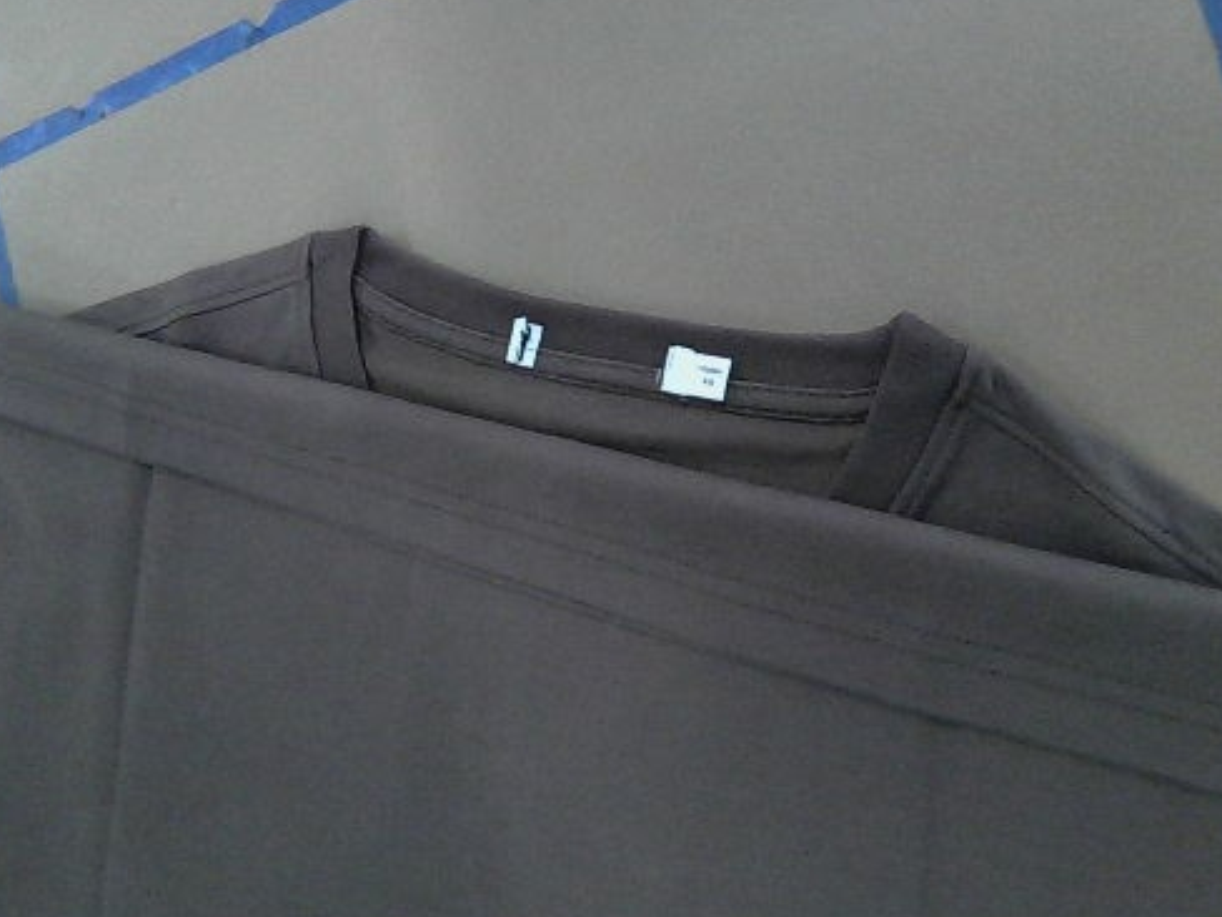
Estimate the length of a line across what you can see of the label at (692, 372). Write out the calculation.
True size ~ 1.9 cm
Edge pixels: (664, 367), (728, 380)
Size in the image = sqrt((728 - 664)**2 + (380 - 367)**2) = 65 px
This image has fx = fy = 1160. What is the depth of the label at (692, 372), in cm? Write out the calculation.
Depth = focal length * true size / size in the image = 1160 * 1.9 / 65 = 33.9 cm
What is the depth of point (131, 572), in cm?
39.1
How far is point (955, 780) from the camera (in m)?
0.30
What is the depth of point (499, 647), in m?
0.34
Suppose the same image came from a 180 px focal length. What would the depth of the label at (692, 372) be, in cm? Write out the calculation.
Depth = focal length * true size / size in the image = 180 * 1.9 / 65 = 5.3 cm
